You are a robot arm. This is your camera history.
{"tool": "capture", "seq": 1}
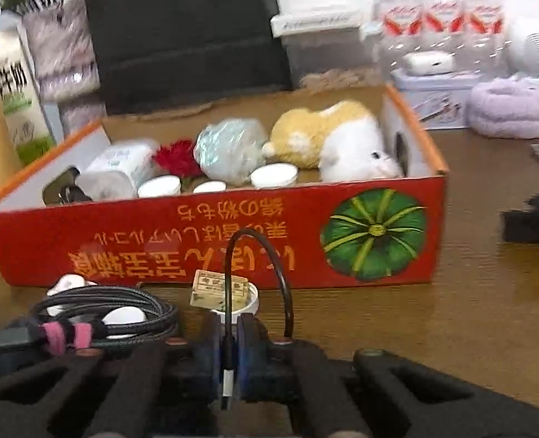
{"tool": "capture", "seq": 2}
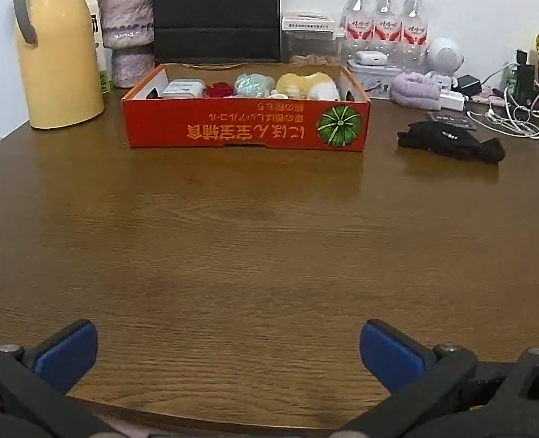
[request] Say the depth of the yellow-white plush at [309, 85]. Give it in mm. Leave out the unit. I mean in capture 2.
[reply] 656
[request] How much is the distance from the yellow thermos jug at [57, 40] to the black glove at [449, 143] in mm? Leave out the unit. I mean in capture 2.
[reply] 611
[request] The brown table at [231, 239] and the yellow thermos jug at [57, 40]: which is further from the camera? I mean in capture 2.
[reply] yellow thermos jug
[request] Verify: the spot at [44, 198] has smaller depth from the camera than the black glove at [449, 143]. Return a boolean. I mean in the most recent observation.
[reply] True
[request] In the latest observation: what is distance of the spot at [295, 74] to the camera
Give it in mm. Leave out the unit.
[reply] 688
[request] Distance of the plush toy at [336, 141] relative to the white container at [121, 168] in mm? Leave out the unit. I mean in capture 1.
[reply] 199
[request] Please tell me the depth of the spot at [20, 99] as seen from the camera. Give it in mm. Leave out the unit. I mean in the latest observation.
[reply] 947
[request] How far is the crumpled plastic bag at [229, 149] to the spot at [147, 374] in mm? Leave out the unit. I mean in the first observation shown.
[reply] 307
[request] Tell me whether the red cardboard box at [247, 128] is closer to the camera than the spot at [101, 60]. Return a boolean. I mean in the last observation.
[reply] True
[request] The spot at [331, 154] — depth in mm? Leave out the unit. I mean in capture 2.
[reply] 534
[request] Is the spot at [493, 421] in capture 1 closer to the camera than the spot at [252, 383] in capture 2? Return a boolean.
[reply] True
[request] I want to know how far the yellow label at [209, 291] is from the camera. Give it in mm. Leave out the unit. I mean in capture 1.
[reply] 228
